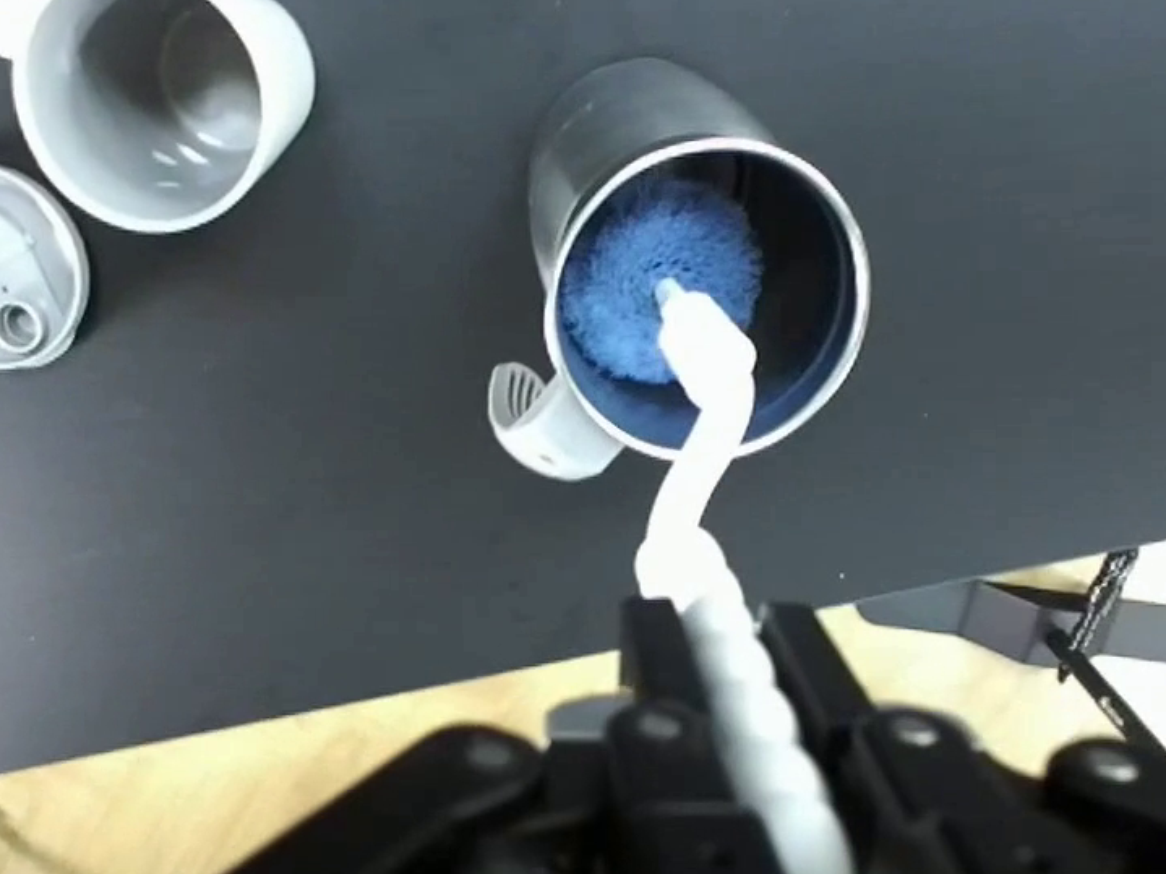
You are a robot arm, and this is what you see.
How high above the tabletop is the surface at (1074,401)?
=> about 0.0 cm
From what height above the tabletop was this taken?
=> about 54.3 cm
